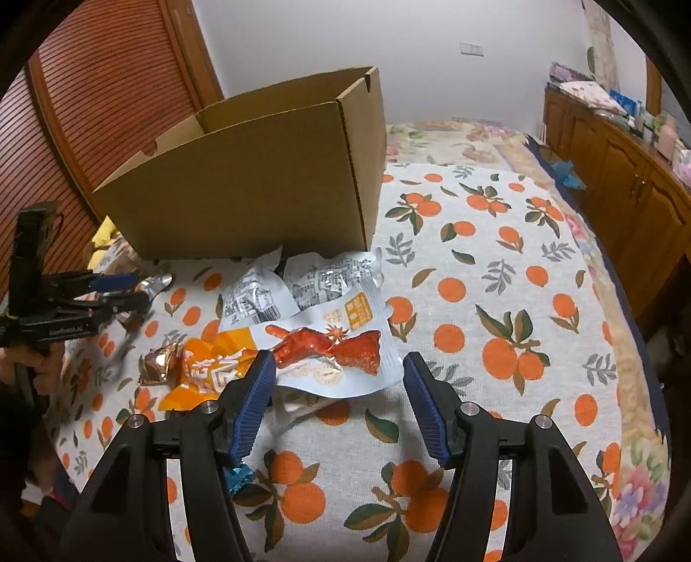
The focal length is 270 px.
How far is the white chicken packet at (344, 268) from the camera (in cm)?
19.2
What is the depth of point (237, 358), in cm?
15.4
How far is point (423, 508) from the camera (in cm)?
9.5
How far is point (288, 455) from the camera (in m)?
0.126
